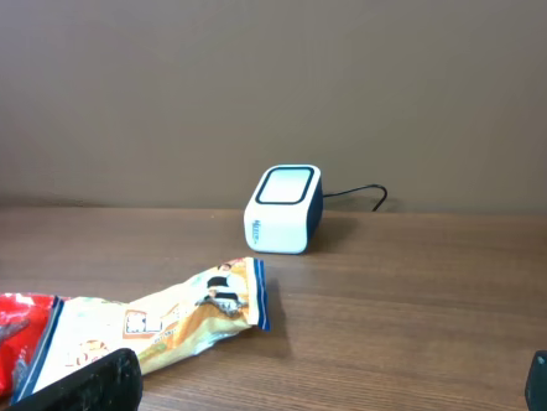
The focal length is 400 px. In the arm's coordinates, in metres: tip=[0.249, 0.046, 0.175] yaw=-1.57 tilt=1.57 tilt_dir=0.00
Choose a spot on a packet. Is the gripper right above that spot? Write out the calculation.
Packet: at (171, 323)
Spot straight below the gripper: below the picture
Error right in the picture ≈ -0.159 m
Error up in the picture ≈ 0.214 m
Picture right, in the arm's axes = (cos(yaw), sin(yaw)) = (cos(-1.57), sin(-1.57)) = (0.001, -1.000)
Picture up, in the arm's axes = (-sin(yaw), cos(yaw)) = (1.000, 0.001)
Move = error right × picture right + error up × picture up = -0.159 × (0.001, -1.000) + 0.214 × (1.000, 0.001) = (0.214, 0.159) m
Target = tip + move = (0.249, 0.046) + (0.214, 0.159) = (0.463, 0.205) m
Distance to move = √(0.214² + 0.159²) = 0.267 m
Lined up (within 0.02 m)? 0.267 ≥ 0.02, so no
